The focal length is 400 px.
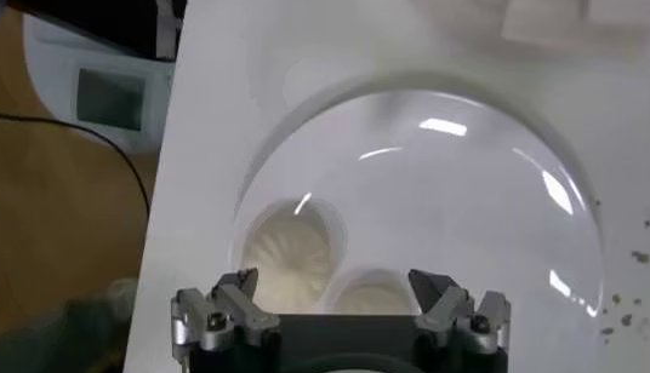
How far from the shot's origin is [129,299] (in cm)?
116.9

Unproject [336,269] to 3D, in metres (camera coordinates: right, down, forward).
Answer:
(0.010, 0.075, 0.361)

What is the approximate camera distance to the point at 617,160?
351 mm

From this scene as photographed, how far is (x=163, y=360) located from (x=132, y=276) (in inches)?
35.98

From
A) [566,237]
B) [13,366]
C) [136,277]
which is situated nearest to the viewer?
[566,237]

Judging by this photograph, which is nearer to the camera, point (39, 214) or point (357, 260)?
point (357, 260)

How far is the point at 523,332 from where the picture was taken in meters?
0.35

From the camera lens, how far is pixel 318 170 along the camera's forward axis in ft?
1.15

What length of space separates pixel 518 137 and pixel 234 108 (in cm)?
25.3

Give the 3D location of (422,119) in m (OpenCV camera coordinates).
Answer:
(0.083, -0.058, 0.341)

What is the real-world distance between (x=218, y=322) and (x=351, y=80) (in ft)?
0.90

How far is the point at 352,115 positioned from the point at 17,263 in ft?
4.41

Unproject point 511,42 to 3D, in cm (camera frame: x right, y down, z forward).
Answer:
(16.7, -12.9, 35.7)

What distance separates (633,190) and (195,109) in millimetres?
402

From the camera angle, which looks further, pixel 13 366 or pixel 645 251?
pixel 13 366

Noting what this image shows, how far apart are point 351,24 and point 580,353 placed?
35.0cm

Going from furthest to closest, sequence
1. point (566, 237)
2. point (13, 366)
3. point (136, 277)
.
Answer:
1. point (136, 277)
2. point (13, 366)
3. point (566, 237)

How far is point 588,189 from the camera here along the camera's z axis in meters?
0.35

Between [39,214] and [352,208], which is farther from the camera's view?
[39,214]

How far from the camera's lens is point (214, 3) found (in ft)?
1.23

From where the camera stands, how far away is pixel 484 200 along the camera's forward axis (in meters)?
0.35

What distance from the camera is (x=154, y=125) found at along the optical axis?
3.047ft

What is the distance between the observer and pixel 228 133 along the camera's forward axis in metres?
0.37
